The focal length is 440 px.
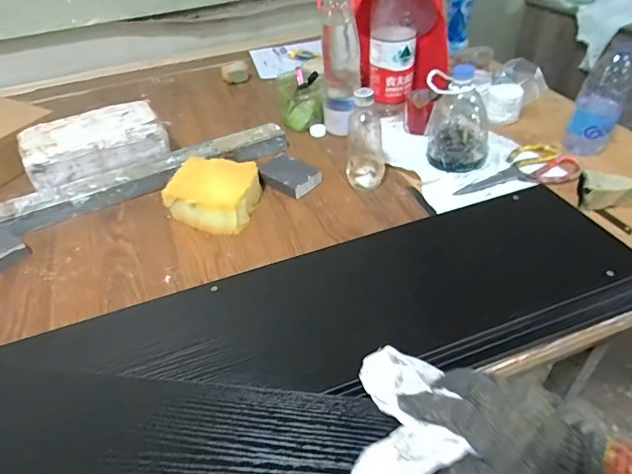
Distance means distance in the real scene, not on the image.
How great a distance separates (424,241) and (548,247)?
0.26m

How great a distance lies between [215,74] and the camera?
121.0 centimetres

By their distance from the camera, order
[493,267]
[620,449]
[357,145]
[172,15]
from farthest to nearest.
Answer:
1. [172,15]
2. [493,267]
3. [357,145]
4. [620,449]

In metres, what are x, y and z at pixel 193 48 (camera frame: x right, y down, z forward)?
(-0.374, -0.575, 1.355)

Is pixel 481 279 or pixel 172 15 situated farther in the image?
pixel 172 15

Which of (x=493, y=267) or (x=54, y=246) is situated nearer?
(x=54, y=246)

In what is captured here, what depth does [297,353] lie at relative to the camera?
0.69m

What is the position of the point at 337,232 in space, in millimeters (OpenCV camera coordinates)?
(33, -7, 690)

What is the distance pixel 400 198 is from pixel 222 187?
29.4 cm

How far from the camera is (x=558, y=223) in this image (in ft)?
2.26

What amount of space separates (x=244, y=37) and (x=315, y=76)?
0.58 m

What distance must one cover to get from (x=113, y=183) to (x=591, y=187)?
0.79 metres

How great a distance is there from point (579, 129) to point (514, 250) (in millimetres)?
254

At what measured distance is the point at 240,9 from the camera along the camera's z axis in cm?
139.9

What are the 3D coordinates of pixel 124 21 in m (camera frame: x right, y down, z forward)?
(-0.562, -0.633, 1.306)

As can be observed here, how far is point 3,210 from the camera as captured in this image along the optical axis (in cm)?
73.8

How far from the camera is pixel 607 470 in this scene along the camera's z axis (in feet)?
1.00

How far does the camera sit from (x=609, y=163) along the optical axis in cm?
83.0

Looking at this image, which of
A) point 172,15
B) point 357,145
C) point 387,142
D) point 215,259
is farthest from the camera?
point 172,15

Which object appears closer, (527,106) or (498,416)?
(498,416)

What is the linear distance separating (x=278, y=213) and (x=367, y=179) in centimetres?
16.2

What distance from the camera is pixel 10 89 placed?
1194 millimetres

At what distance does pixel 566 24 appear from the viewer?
135.6 cm
